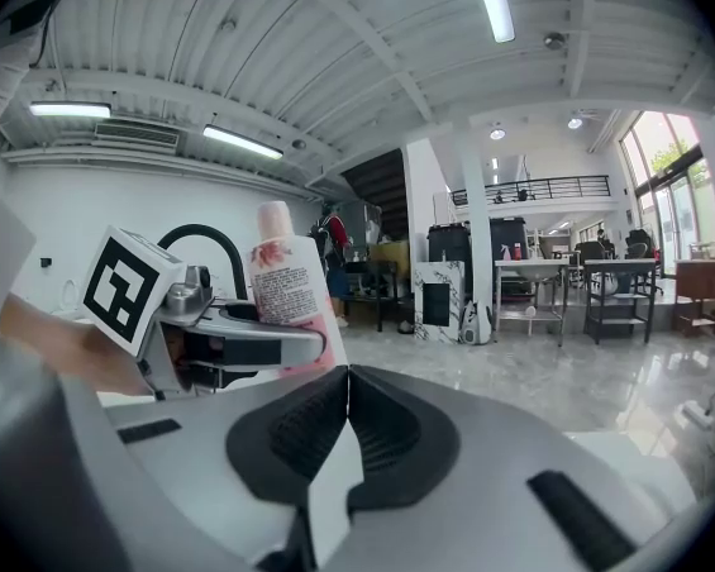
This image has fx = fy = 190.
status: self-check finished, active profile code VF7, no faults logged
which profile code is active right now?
profile code VF7
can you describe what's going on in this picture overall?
a wide-angle view from a gripper shows another gripper holding a white and pink bottle, with a cube carrying a black and white marker attached near it. behind it is a big bright room with a shiny floor, white walls, a few tables and a railing on an upper level. tall windows let in daylight on the right.
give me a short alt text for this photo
a gripper holds a pink and white bottle in a bright, high-ceilinged workspace.
Work out how far the spot at x=319, y=117 is from the camera's viewpoint. Use m.
2.11 m.
which is deeper the bottle near x=285, y=281 or the spot at x=363, y=101
The spot at x=363, y=101.
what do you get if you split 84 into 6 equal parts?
each part is 14, since 6 times 14 makes 84.
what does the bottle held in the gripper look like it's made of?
plastic, by the look of it
